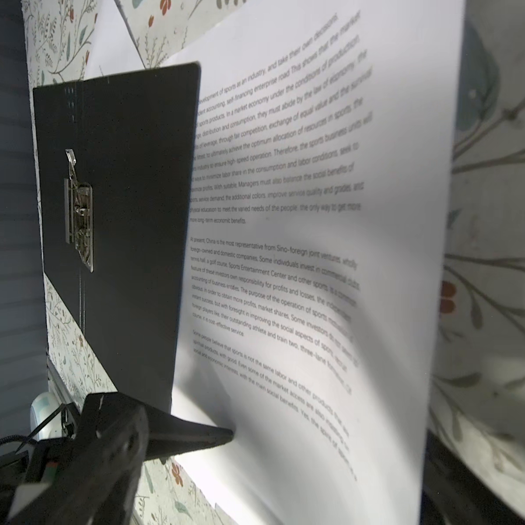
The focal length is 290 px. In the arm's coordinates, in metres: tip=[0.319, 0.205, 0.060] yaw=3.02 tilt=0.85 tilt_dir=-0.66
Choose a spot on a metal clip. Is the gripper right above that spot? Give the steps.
Metal clip: pixel (78, 190)
Going straight down, the gripper lands at: (346, 369)
Offset right in the image ≈ -0.366 m
Offset up in the image ≈ 0.107 m
Image right, in the arm's axes = (cos(yaw), sin(yaw)) = (cos(3.02), sin(3.02)) = (-0.993, 0.121)
Image up, in the arm's axes = (-sin(yaw), cos(yaw)) = (-0.121, -0.993)
Move = offset right × image right + offset up × image up = -0.366 × (-0.993, 0.121) + 0.107 × (-0.121, -0.993) = (0.350, -0.151) m
Target = tip + move = (0.319, 0.205) + (0.350, -0.151) = (0.669, 0.054) m
Distance to move = √(0.350² + (-0.151)²) = 0.381 m
Lined up (within 0.02 m)? 0.381 ≥ 0.02, so no
